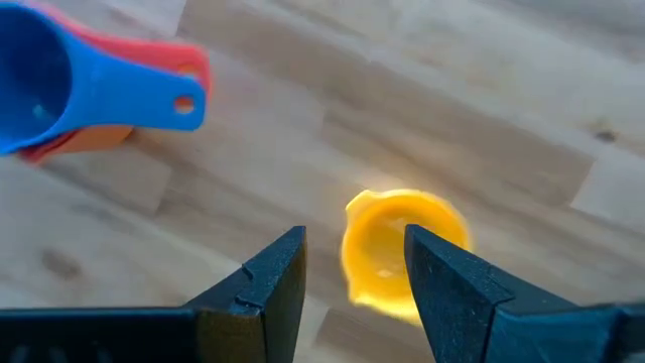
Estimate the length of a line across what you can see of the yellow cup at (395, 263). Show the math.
Real size: about 7.3 cm
Endpoints: (380, 311), (420, 192)
Apparent size = sqrt((420 - 380)^2 + (311 - 192)^2) = 126 px
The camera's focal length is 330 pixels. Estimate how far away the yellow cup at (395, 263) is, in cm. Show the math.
Distance = focal length * real size / apparent size = 330 * 7.3 / 126 = 19.1 cm
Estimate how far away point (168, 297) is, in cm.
24.5
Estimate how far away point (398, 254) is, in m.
0.22
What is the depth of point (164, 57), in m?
0.18
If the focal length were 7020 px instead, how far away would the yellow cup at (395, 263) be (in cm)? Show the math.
Distance = focal length * real size / apparent size = 7020 * 7.3 / 126 = 406.7 cm
